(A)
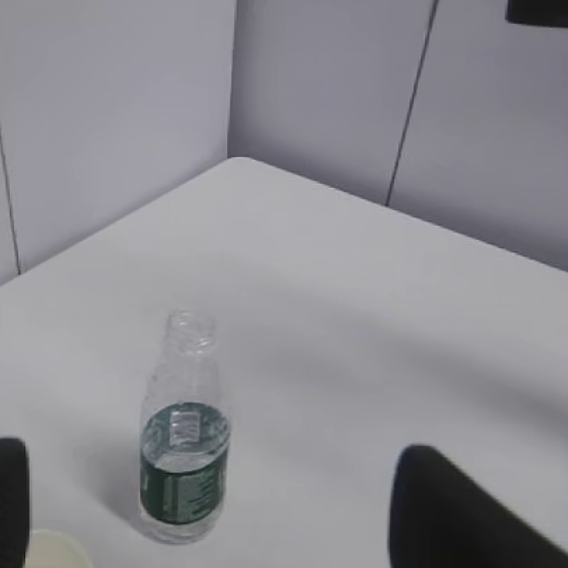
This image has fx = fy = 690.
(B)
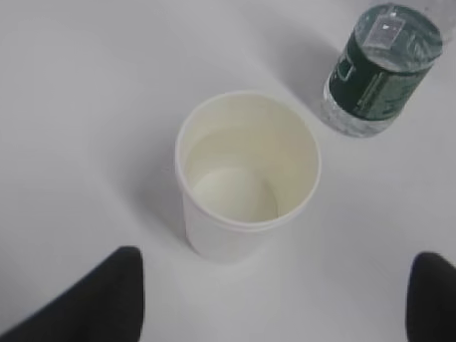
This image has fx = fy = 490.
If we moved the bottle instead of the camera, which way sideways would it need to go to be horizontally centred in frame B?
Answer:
left
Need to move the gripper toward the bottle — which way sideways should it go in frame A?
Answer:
left
